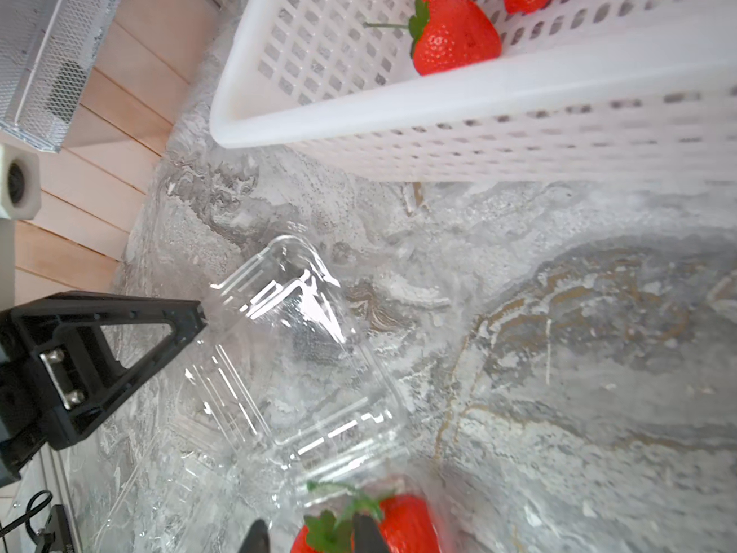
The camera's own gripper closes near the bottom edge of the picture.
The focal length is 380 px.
* **forward reach from the gripper tips to the white basket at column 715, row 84 (cm):** 3.4
* **the white basket up/down offset (gripper frame) (cm; positive means down):** -9.4
* **the white basket left or right of hand:** right
